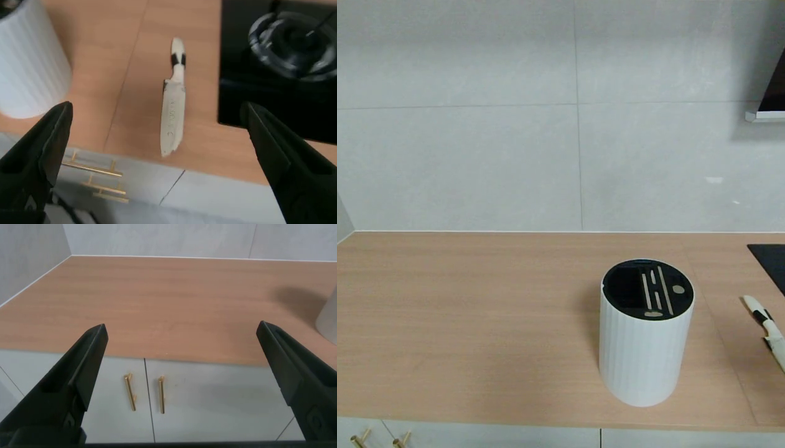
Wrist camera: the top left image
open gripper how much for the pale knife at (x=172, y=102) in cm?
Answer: 4.4 centimetres.
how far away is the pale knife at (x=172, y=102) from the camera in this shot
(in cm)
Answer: 42.9 centimetres.
